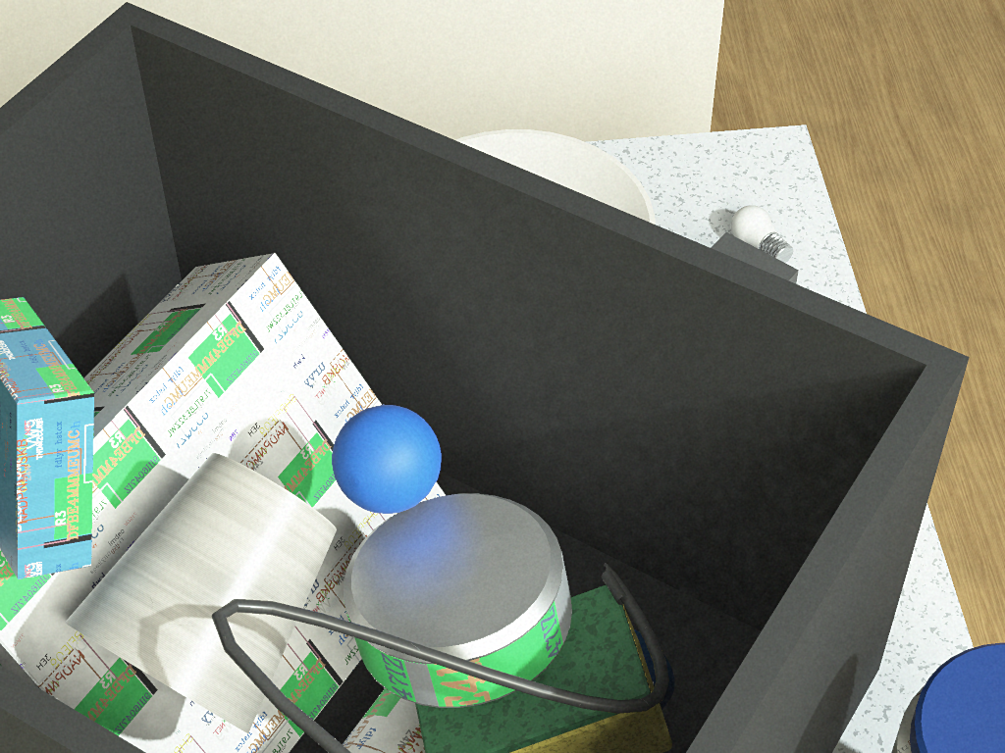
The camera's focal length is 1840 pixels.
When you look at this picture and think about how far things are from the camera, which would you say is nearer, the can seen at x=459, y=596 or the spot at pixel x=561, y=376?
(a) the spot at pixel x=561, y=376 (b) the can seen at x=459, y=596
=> b
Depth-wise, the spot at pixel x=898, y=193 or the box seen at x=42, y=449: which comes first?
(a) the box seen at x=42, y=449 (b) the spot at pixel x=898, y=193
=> a
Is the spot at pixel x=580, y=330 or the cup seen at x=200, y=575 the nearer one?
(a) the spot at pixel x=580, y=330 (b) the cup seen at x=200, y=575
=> b
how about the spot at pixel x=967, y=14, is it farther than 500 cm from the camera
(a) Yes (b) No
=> b
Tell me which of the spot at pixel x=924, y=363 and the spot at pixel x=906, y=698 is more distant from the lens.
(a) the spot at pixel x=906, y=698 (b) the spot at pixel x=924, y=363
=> a
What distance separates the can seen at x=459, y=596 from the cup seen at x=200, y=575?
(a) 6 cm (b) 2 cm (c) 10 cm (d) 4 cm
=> c
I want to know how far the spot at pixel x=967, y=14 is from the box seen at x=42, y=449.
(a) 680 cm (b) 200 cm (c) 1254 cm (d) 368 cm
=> b
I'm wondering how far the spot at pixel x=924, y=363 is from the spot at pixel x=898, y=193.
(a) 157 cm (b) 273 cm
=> a
